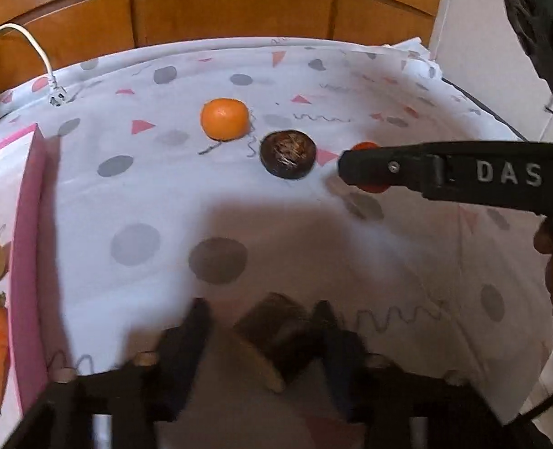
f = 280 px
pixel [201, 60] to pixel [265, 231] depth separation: 15.0 cm.
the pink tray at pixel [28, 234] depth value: 11.8 cm.
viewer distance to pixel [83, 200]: 15.9 cm.
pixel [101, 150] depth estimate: 19.9 cm.
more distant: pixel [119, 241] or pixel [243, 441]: Pixel [119, 241].
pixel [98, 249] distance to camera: 13.5 cm.
